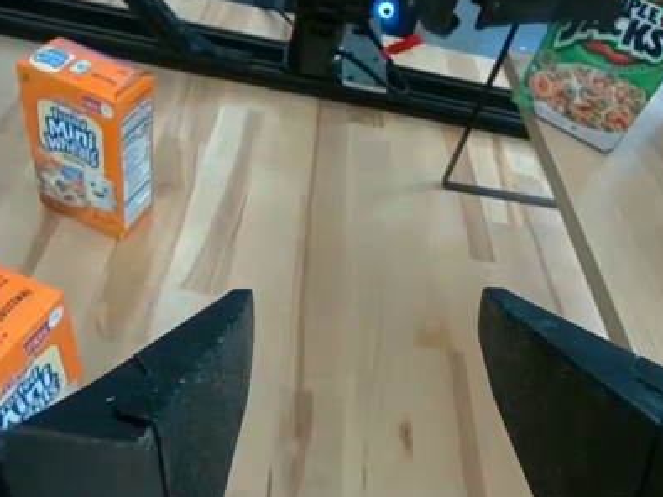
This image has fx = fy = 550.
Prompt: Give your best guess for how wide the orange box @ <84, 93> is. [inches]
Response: 3.2 inches.

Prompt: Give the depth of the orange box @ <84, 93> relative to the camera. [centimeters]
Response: 33.1 centimeters.

